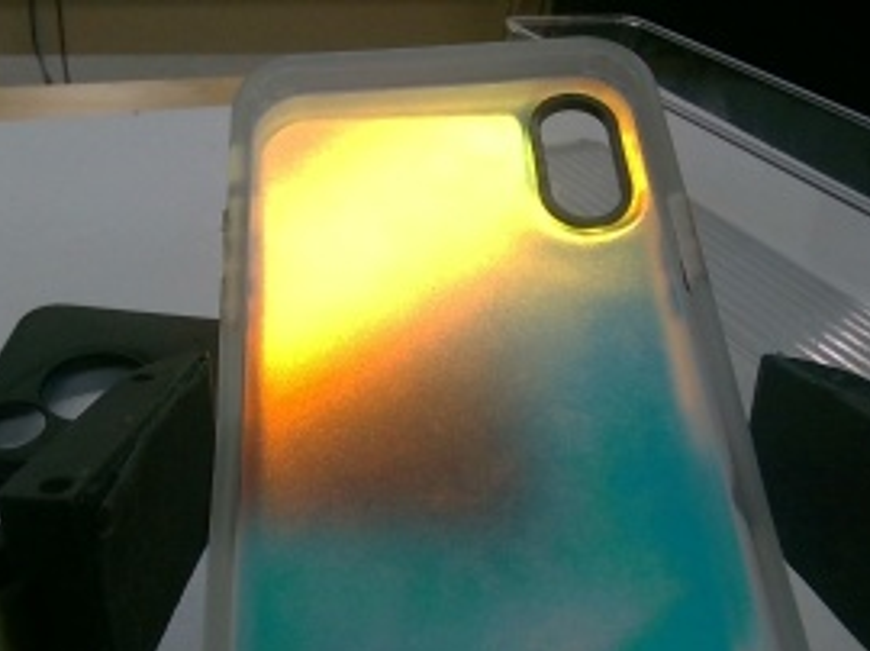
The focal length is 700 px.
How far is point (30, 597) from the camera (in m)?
0.07
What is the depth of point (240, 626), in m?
0.08
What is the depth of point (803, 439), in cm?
8.1
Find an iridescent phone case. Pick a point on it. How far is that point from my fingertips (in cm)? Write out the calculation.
Where the fingertips would meet: pixel (471, 399), depth ≈ 11.2 cm
Iridescent phone case: pixel (501, 604), depth ≈ 7.8 cm
Forward = object depth - fingertip depth = 7.8 - 11.2 = -3.4 cm
Right of the fingertips ≈ 0.0 cm
Down from the fingertips ≈ 2.2 cm
Distance = √(forward² + right² + down²) = √((-3.4)² + 0.0² + 2.2²) = 4.0 cm
